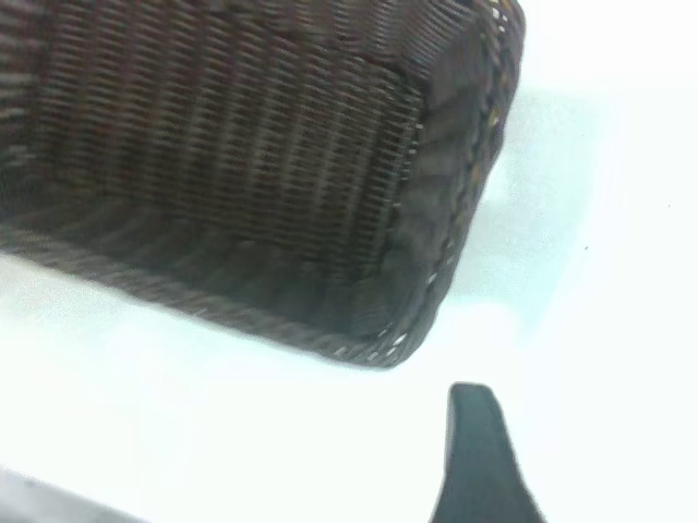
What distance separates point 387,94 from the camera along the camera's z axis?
39.1cm

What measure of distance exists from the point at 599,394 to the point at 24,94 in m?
0.398

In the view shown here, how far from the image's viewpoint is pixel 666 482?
42.5 centimetres

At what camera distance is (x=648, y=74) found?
15.22 inches

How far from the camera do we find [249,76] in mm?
399

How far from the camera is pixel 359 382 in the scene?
0.438 meters

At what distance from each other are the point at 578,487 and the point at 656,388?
0.081 meters

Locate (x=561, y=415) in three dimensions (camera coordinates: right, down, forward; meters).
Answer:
(0.139, 0.095, 0.426)

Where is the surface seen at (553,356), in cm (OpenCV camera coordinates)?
(13.3, 5.7, 42.1)

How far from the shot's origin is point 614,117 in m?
0.393

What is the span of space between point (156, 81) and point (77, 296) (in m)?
0.155

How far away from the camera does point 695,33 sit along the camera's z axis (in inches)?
14.95

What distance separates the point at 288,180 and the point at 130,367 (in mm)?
171

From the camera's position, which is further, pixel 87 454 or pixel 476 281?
pixel 87 454

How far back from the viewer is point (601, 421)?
424mm

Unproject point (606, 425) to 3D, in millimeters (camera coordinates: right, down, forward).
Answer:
(167, 101, 424)

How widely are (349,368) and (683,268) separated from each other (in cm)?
21.4

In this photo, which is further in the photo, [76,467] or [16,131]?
[76,467]

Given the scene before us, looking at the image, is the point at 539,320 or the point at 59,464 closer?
the point at 539,320

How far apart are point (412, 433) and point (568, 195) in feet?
0.595

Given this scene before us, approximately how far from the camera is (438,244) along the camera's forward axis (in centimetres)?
31.5
